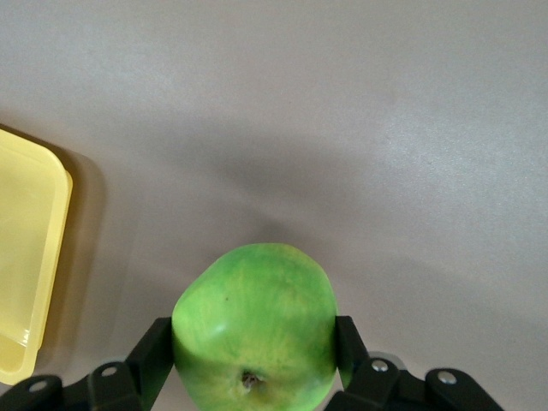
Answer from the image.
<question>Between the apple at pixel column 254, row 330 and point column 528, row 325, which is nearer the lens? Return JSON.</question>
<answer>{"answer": "apple at pixel column 254, row 330"}</answer>
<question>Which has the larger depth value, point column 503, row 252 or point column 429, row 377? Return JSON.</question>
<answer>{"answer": "point column 503, row 252"}</answer>
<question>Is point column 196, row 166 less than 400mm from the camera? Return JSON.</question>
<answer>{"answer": true}</answer>
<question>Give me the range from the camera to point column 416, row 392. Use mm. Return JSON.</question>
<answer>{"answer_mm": 102}</answer>
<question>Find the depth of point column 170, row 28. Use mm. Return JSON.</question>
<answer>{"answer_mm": 283}</answer>
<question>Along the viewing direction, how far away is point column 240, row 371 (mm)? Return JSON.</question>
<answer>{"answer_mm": 121}</answer>
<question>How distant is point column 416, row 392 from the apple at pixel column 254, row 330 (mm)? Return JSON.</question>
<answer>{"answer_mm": 56}</answer>
